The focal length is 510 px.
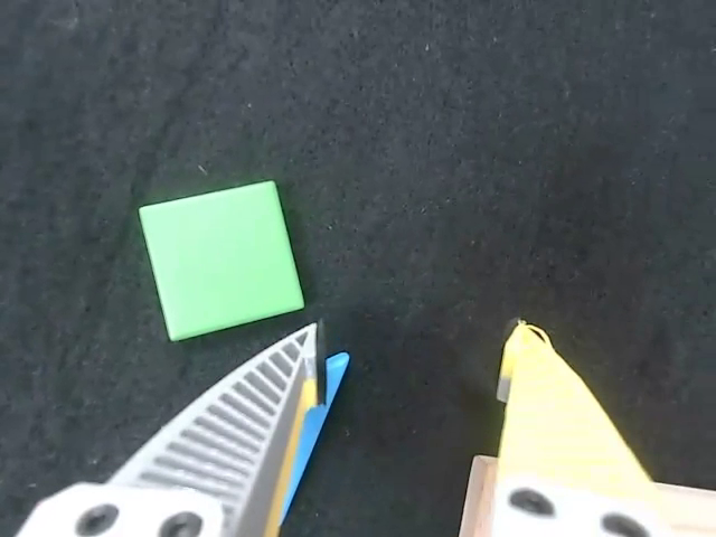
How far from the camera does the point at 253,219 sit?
130 mm

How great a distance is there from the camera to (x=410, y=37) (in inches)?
5.92

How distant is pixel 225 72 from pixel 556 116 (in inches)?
3.91

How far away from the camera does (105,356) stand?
132 millimetres

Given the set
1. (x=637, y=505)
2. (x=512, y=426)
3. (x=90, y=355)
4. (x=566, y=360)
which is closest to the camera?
(x=637, y=505)

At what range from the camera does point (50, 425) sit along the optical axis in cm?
13.0

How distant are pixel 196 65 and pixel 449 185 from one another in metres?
0.079

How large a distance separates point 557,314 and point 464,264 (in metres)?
0.033

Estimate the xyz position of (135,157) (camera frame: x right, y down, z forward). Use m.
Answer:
(-0.056, -0.028, 0.136)

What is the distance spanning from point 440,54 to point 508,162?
0.038 metres

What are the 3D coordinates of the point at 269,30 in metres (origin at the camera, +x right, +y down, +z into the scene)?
(-0.022, -0.065, 0.144)

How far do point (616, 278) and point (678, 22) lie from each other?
8.7 centimetres

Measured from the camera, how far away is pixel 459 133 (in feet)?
0.497

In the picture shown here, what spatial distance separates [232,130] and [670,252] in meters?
0.139

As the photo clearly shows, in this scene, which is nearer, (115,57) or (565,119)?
(115,57)

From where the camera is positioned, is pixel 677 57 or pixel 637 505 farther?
pixel 677 57

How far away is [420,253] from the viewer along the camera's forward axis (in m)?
0.148

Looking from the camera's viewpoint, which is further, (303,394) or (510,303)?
(510,303)

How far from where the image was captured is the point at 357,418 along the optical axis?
0.142 m

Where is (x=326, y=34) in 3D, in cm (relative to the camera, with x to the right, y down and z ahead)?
(-0.6, -6.6, 14.6)

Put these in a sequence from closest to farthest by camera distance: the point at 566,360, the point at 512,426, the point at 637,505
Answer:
the point at 637,505 → the point at 512,426 → the point at 566,360

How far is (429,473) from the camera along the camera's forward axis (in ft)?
0.475

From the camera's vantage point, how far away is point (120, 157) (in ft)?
0.445
